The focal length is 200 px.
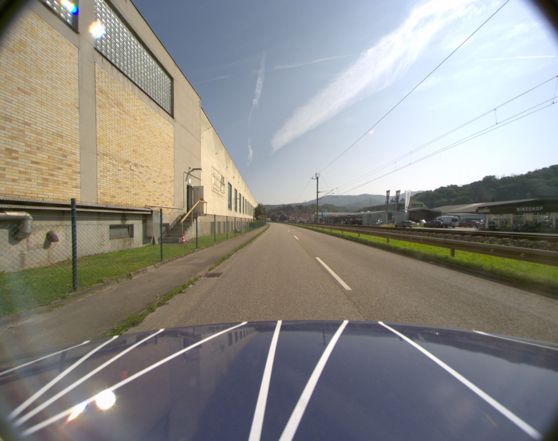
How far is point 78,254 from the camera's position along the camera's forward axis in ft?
21.3

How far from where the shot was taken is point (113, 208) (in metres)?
7.80

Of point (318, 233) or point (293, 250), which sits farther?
point (318, 233)

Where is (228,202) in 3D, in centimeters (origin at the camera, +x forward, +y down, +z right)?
(2795, -280, -738)

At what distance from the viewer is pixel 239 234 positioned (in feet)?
63.2

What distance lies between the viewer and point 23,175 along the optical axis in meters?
5.16

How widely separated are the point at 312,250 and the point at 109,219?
9207 millimetres

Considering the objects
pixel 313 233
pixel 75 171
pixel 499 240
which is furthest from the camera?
pixel 313 233

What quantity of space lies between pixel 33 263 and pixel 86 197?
94.9 inches

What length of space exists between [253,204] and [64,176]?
68.2 metres

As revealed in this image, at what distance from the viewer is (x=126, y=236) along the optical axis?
8611 millimetres

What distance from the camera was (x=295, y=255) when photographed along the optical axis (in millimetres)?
9425

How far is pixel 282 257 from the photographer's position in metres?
8.97

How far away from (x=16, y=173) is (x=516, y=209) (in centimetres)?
4824

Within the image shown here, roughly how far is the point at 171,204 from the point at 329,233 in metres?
15.3

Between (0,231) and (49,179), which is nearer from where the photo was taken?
(0,231)

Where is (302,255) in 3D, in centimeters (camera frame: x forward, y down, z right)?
(922, 156, 107)

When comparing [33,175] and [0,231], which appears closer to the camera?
[0,231]

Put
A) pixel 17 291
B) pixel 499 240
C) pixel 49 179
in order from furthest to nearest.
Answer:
pixel 499 240 → pixel 49 179 → pixel 17 291

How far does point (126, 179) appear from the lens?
331 inches

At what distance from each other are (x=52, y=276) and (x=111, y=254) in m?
2.80

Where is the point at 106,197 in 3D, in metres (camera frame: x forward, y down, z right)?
(7.50, -0.95, -6.65)

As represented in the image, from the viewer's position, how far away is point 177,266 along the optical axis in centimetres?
711
